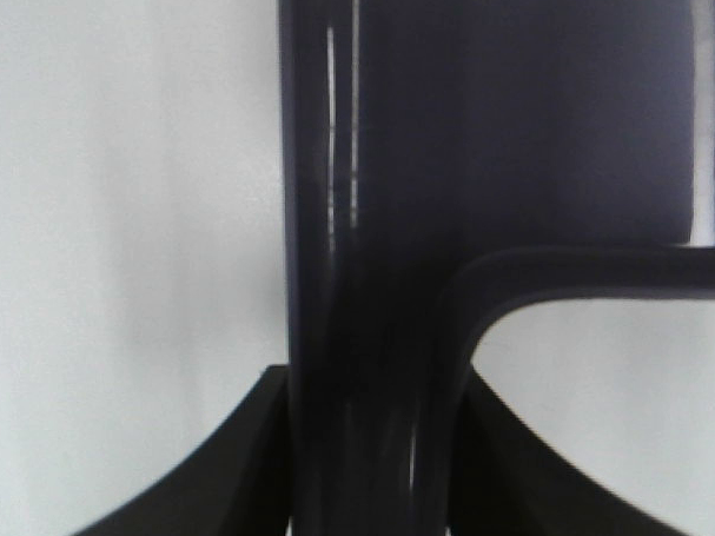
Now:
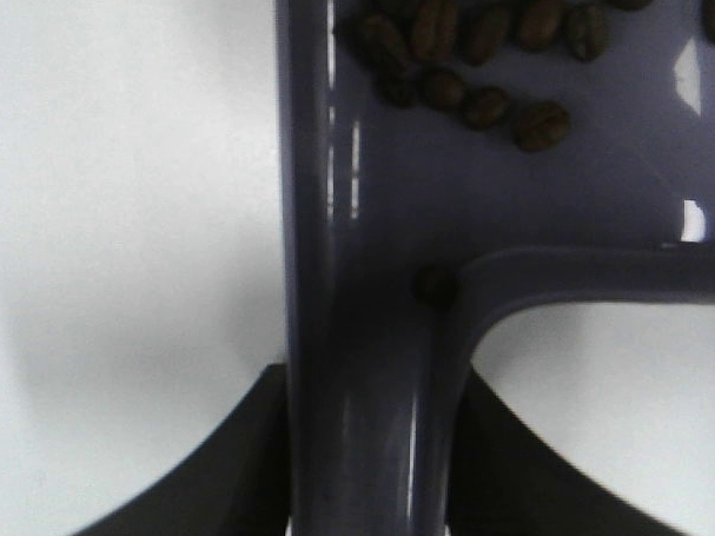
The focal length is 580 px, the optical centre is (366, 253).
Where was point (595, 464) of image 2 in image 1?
[609, 431]
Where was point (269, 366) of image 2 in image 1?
on the gripper
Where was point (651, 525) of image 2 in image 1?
on the gripper
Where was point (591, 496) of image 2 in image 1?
on the gripper
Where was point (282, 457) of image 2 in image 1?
on the gripper
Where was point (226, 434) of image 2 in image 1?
on the gripper
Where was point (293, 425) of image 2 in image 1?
on the gripper
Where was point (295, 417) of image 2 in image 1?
on the gripper
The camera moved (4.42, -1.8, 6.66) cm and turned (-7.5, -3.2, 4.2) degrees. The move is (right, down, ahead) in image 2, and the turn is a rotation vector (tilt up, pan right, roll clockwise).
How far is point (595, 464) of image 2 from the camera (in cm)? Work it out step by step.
Same point in image 1: (609, 431)
Lens distortion: small
Corrected for the turn = (609, 431) rotated by (7.5, 3.2, -4.2) degrees = (650, 335)
Parallax in y = 335 - 464 = -129 px
Pixels from centre = 335 - 253 = 82 px
Depth = (focal length * move down - pixels from centre * move ahead) / parallax = (580 * (-1.8) - 82 * 6.66) / (-129) = (-1044 - 546.12) / (-129) = -1590.12 / (-129) = 12.3 cm
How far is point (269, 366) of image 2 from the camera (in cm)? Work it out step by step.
Same point in image 1: it moves with the camera, so can't triangulate
Estimated depth: about 11.5 cm
